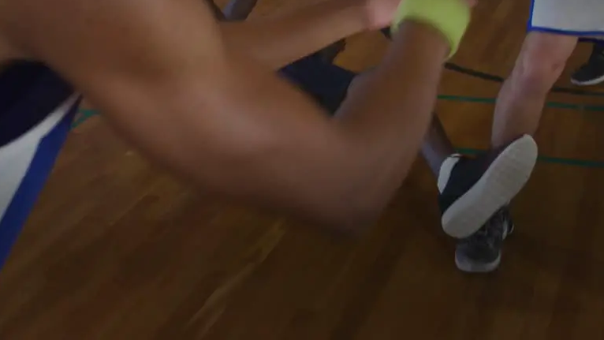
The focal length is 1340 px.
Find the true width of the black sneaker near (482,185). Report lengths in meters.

0.13

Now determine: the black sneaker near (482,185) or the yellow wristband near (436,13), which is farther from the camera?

black sneaker

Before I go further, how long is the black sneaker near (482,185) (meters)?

0.23

